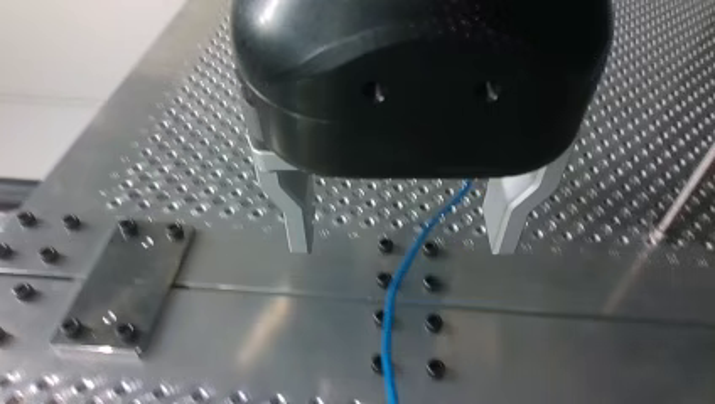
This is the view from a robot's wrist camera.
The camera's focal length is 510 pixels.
Question: What's the depth of the bolted plate at pixel (122,292) in this frame? Measure in centimetres. A rough figure will do.
Answer: 30 centimetres

Question: What's the depth of point (693,381) in this frame? Measure in centimetres. A rough figure will do.
Answer: 28 centimetres

Question: What's the depth of point (616,287) in this frame? Measure in centimetres. A rough figure will do.
Answer: 33 centimetres

Question: What's the depth of point (91,359) in this frame? Measure in centimetres. A rough figure will do.
Answer: 28 centimetres

Question: What's the depth of point (220,229) in this frame? Measure in centimetres. A rough figure will do.
Answer: 35 centimetres

Question: What's the depth of point (398,376) in this frame? Measure in centimetres. A rough figure will do.
Answer: 28 centimetres

Question: Depth to point (19,101), please. Measure in centimetres. A rough figure will do.
Answer: 166 centimetres

Question: does point (123,19) exceed 60 centimetres in distance from the camera
Answer: Yes

